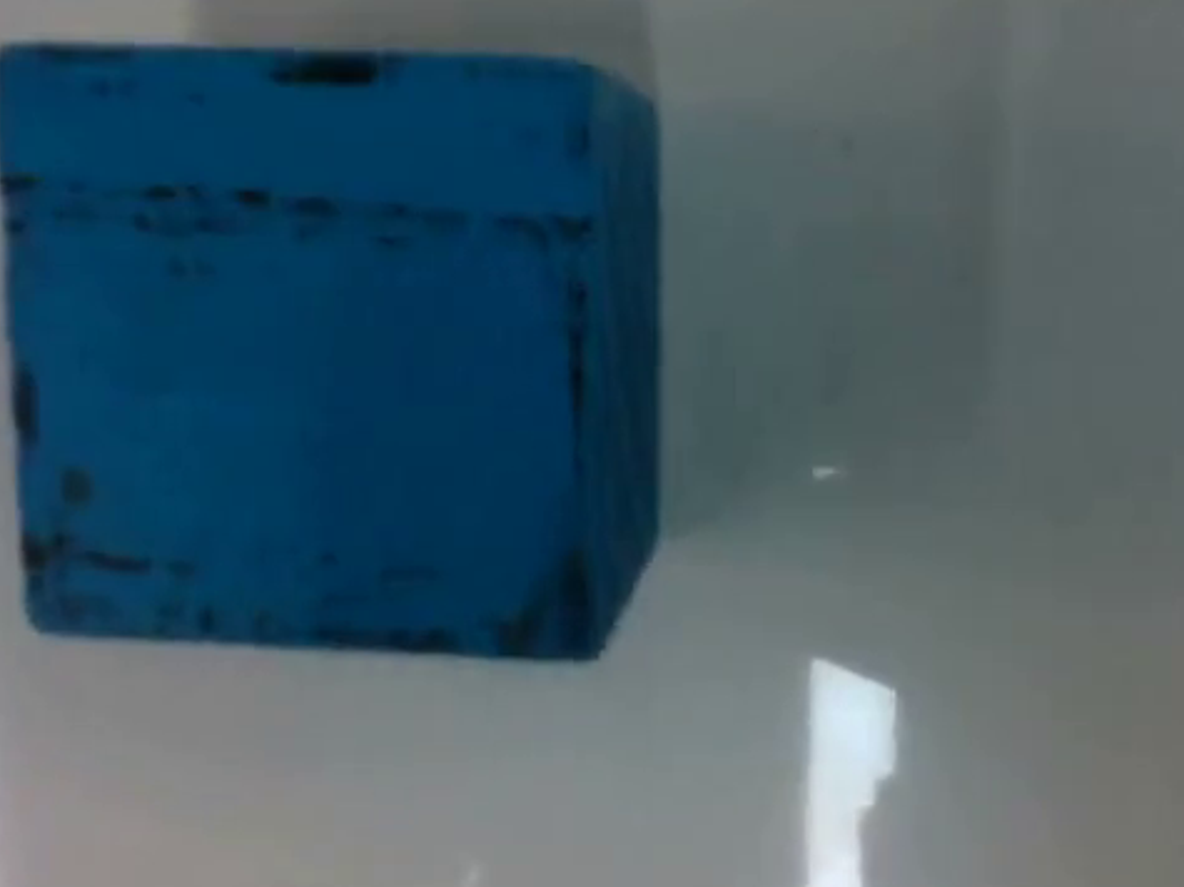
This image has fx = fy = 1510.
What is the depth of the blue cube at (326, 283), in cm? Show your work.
True span ≈ 5.4 cm
Opposite edges: (319, 645), (331, 52)
Span in the image = √((331 - 319)² + (645 - 52)²) = 593 px
Depth = focal length × true span / span in the image = 1510 × 5.4 / 593 = 13.8 cm
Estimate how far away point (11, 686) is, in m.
0.202
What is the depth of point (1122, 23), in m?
0.180
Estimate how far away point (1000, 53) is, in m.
0.181
